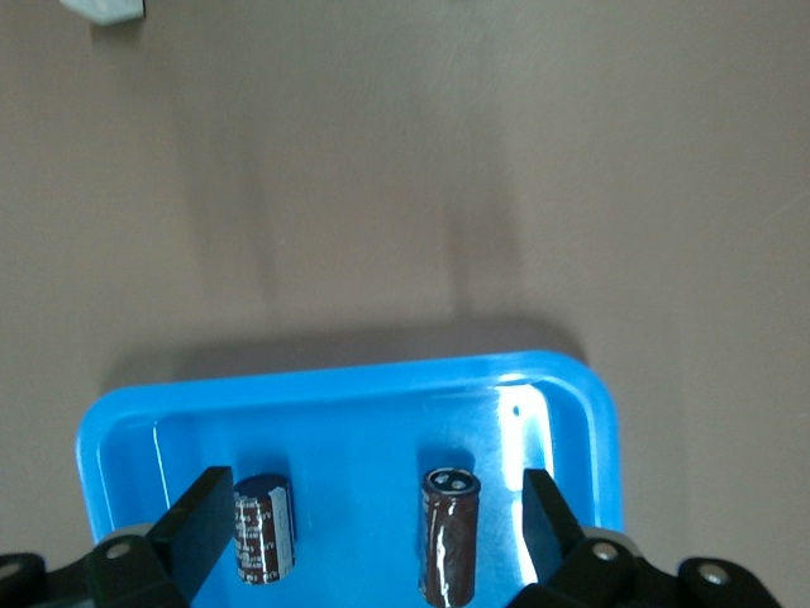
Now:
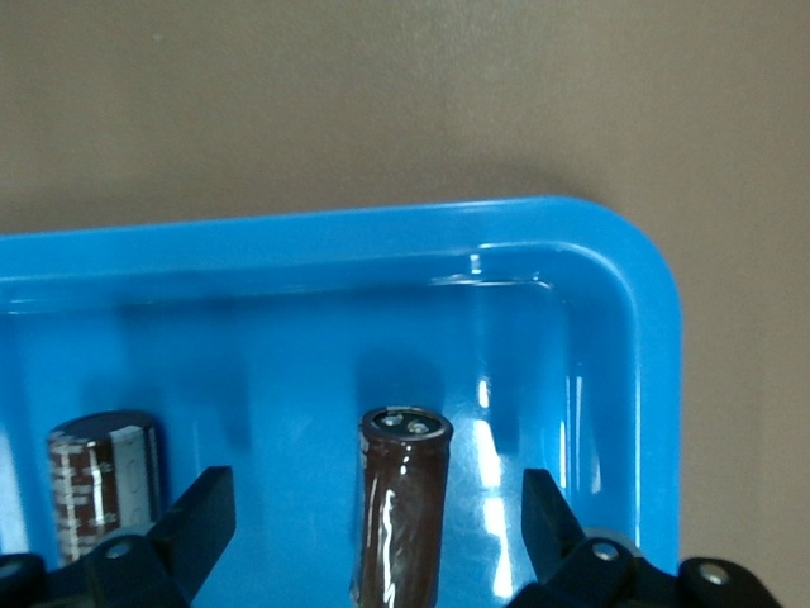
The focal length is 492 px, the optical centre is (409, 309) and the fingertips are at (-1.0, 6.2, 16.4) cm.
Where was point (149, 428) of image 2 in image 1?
[287, 487]
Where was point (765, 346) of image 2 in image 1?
[685, 422]
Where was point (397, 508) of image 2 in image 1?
[447, 536]
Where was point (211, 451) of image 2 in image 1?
[324, 498]
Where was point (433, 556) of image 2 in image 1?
[471, 564]
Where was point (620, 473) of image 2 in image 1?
[586, 512]
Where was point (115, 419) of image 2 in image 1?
[266, 482]
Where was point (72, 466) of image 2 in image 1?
[248, 515]
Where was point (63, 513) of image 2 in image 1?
[242, 543]
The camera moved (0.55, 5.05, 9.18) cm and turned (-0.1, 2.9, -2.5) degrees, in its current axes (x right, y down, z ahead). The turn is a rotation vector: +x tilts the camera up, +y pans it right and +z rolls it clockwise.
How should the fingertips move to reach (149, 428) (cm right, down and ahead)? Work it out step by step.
Match in image 1: (287, 487)
Lens distortion: small
Without the rotation = (287, 487) rotated by (0.1, -2.9, 2.5) degrees = (253, 482)
Parallax in x = 253 - 149 = 104 px
Pixels from centre = 253 - 409 = -156 px
Depth = (focal length · move right - pixels from centre · move ahead) / parallax = (492 · 0.55 - (-156) · 9.18) / 104 = (270.6 - (-1432.08)) / 104 = 1702.68 / 104 = 16.4 cm
Right of the camera = (x - centre x) · depth / focal length = (149 - 409) · 16.4 / 492 = -8.7 cm
Down from the camera = (y - centre y) · depth / focal length = (428 - 309) · 16.4 / 492 = 4.0 cm
Offset = (right, down, depth) - fingertips = (-8.7, 4.0, 16.4) - (-1.0, 6.2, 16.4) = (-7.7, -2.2, 0.0) cm
Between the fingers? no
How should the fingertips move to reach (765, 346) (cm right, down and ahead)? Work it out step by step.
Match in image 1: (685, 422)
Lens distortion: small
Without the rotation = (685, 422) rotated by (0.1, -2.9, 2.5) degrees = (648, 429)
Parallax in x = 648 - 765 = -117 px
Pixels from centre = 648 - 409 = 239 px
Depth = (focal length · move right - pixels from centre · move ahead) / parallax = (492 · 0.55 - 239 · 9.18) / (-117) = (270.6 - 2194.02) / (-117) = -1923.42 / (-117) = 16.4 cm
Right of the camera = (x - centre x) · depth / focal length = (765 - 409) · 16.4 / 492 = 11.9 cm
Down from the camera = (y - centre y) · depth / focal length = (346 - 309) · 16.4 / 492 = 1.2 cm
Offset = (right, down, depth) - fingertips = (11.9, 1.2, 16.4) - (-1.0, 6.2, 16.4) = (12.9, -5.0, 0.0) cm
Between the fingers? no
